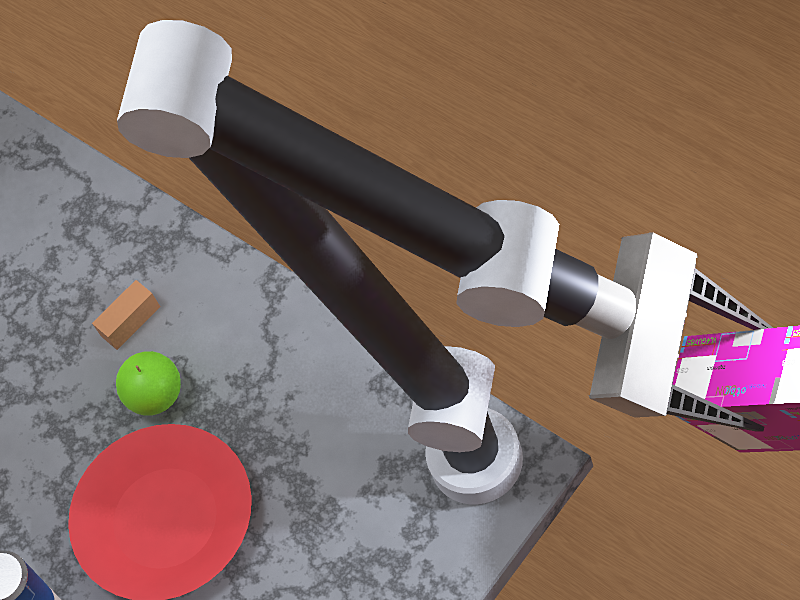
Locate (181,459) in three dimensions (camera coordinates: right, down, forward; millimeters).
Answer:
(-212, 154, 2215)

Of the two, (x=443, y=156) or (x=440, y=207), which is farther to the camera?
(x=443, y=156)

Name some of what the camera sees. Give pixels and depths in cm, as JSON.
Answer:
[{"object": "block", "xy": [126, 314], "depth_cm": 227.4}]

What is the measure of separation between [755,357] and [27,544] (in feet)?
2.50

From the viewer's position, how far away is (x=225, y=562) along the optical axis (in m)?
2.14

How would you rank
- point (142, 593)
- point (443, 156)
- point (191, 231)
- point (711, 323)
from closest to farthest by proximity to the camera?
point (142, 593), point (191, 231), point (711, 323), point (443, 156)

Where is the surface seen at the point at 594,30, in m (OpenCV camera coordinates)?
(0.291, -0.403, 3.420)

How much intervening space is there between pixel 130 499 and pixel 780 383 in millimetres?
692

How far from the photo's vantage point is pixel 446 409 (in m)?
2.00

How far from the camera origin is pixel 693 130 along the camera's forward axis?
10.863 feet

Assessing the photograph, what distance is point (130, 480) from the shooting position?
2.22 m

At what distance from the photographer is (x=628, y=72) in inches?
132.91

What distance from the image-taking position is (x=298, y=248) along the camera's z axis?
1759mm

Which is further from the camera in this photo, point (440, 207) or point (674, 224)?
point (674, 224)

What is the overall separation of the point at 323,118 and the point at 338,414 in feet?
4.22

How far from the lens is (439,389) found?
1972 millimetres

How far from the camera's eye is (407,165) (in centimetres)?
337.5

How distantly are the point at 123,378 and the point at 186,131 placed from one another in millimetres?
663
